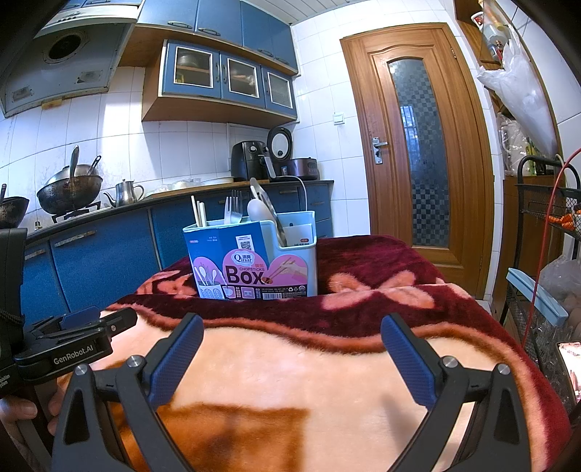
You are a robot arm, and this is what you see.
The depth at the surface at (425, 116) is 1.0 meters.
Of the surface at (341, 242) and the surface at (204, 161), the more distant from the viewpoint is the surface at (204, 161).
Measured from the camera, the farther of the surface at (326, 184) and the surface at (398, 210) is the surface at (326, 184).
The depth of the surface at (323, 109) is 1.4 meters.
As the crow flies, the surface at (204, 161) to the surface at (425, 116) is 1.5 meters.
The depth of the surface at (313, 96) is 1.4 meters.
